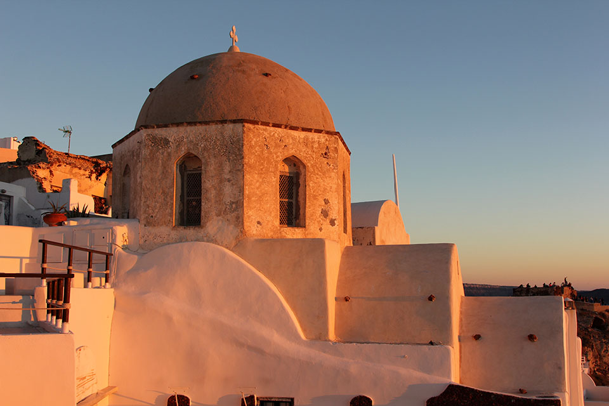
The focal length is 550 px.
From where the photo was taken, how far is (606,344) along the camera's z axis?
31781mm

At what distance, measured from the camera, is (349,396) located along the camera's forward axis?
807 centimetres

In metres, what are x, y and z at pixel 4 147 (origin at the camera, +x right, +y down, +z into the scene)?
(-14.66, -2.71, 27.03)

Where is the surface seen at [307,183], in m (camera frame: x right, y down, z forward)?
(0.06, -0.35, 9.84)

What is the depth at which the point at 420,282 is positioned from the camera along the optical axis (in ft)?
29.2

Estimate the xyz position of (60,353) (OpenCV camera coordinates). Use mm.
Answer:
(-2736, 1690, 6211)

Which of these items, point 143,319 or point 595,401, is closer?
point 143,319

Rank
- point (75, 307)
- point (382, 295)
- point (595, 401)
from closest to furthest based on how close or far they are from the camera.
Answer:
point (75, 307) < point (382, 295) < point (595, 401)

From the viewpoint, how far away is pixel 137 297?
8.89 meters

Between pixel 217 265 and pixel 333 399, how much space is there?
2.74 metres

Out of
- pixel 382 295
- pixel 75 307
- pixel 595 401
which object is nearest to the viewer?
pixel 75 307

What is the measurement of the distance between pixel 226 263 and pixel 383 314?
8.69 feet

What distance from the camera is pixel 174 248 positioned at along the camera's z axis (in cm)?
916

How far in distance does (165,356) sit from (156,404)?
0.73 meters

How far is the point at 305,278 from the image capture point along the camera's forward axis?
889cm

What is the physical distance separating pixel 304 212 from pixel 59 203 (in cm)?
1056

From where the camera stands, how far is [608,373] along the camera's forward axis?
29859 millimetres

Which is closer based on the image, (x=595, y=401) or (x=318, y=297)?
(x=318, y=297)

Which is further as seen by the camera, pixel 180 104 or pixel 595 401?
pixel 595 401

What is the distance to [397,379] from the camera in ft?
26.3

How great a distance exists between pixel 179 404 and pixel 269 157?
13.9ft

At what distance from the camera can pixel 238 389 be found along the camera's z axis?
8.36 meters

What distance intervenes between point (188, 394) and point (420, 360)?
3.55m
